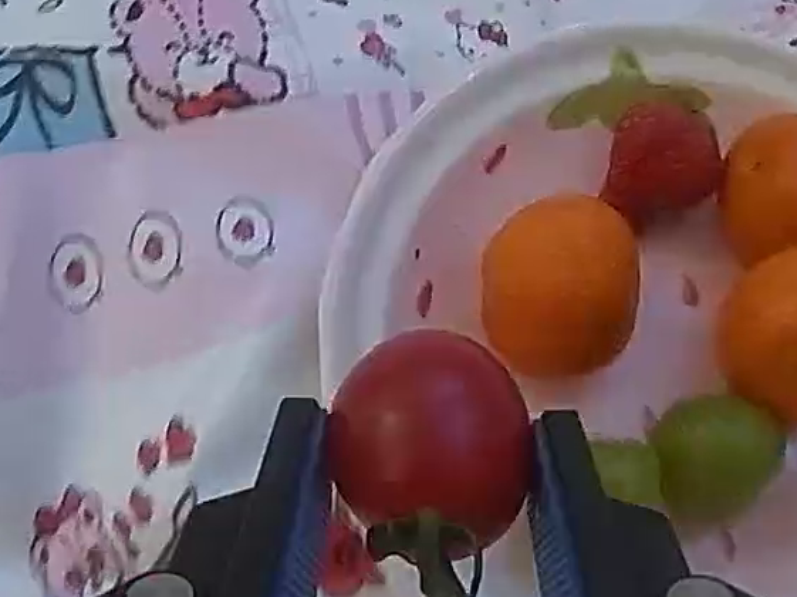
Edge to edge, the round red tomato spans 27 mm.
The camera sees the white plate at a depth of 209 mm.
